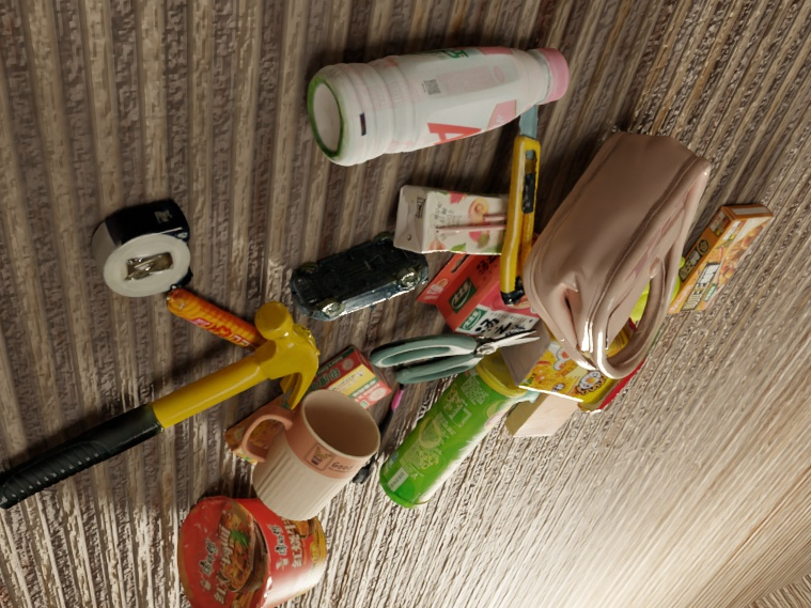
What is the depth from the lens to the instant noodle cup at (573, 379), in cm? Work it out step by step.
Edges: (506, 365), (637, 365)
True size parallel to the image plane: about 14.2 cm
Size in pixels = 637 - 506 = 131 px
Focal length: about 980 px
Distance = focal length * true size / size in pixels = 980 * 14.2 / 131 = 106.2 cm
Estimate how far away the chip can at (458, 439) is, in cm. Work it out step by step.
Edges: (385, 494), (510, 373)
True size parallel to the image plane: about 19.7 cm
Size in pixels = sqrt((510 - 385)^2 + (494 - 373)^2) = 174 px
Distance = focal length * true size / size in pixels = 980 * 19.7 / 174 = 111.0 cm
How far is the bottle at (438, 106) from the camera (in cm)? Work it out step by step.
Edges: (309, 123), (569, 70)
True size parallel to the image plane: about 19.1 cm
Size in pixels = sqrt((569 - 309)^2 + (123 - 70)^2) = 265 px
Distance = focal length * true size / size in pixels = 980 * 19.1 / 265 = 70.6 cm
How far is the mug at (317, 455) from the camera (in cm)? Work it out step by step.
Edges: (256, 497), (353, 400)
True size parallel to the image plane: about 13.0 cm
Size in pixels = sqrt((353 - 256)^2 + (497 - 400)^2) = 137 px
Distance = focal length * true size / size in pixels = 980 * 13.0 / 137 = 93.0 cm
